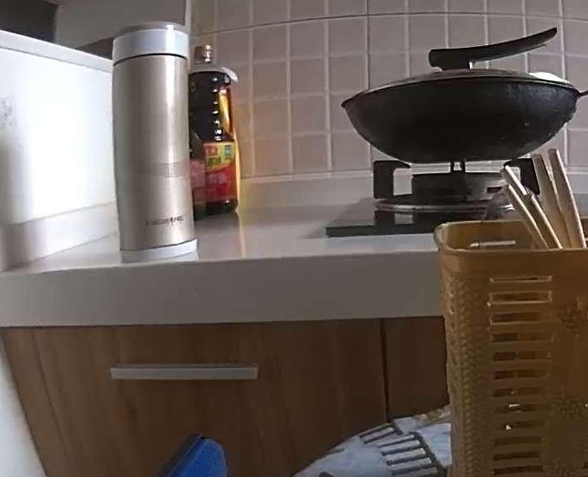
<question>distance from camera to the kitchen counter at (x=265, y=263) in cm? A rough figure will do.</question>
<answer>39</answer>
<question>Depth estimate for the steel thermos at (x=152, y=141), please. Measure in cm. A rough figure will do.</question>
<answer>42</answer>
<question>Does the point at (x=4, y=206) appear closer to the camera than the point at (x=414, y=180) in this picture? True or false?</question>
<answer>True.</answer>
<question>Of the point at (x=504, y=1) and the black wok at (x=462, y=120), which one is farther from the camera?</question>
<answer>point at (x=504, y=1)</answer>
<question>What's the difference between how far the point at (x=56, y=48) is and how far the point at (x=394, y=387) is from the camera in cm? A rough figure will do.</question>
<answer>18</answer>
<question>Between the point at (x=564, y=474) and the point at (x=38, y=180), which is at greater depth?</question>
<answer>point at (x=38, y=180)</answer>
